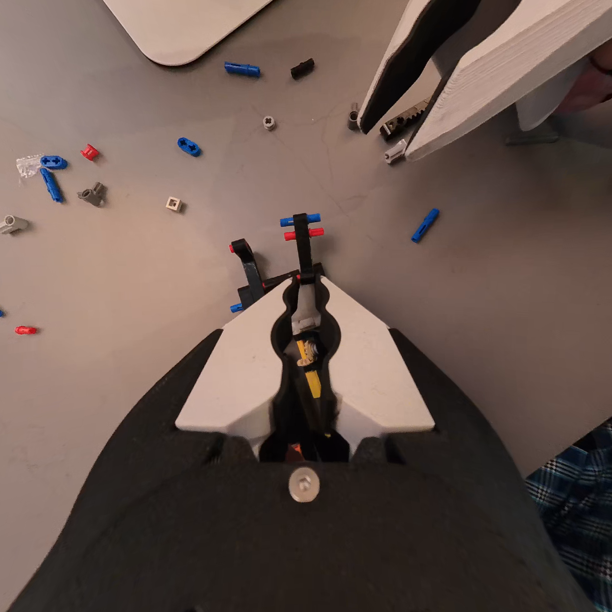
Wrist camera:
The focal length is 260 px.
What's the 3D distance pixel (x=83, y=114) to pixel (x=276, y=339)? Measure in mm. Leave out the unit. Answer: 226
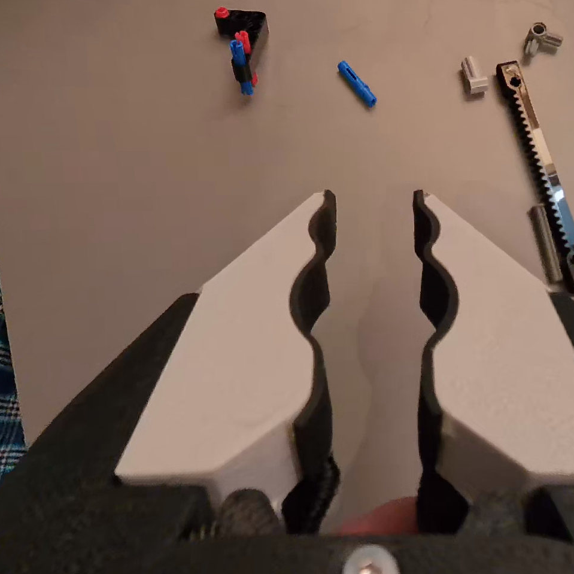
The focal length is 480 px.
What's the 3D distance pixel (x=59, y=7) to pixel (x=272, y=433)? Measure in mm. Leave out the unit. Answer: 250
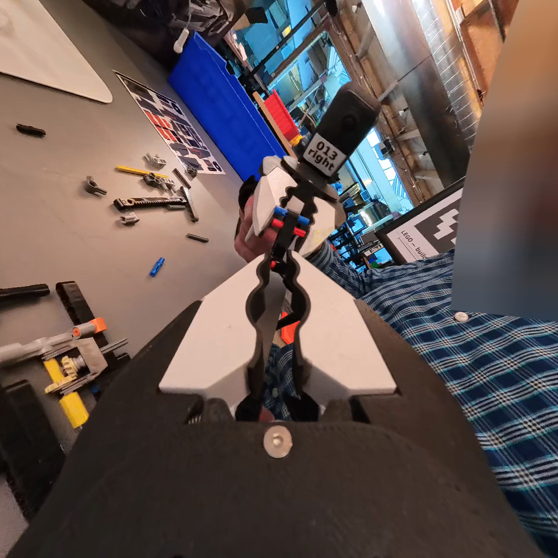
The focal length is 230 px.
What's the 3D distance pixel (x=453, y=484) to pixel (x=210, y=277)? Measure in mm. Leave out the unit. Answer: 265
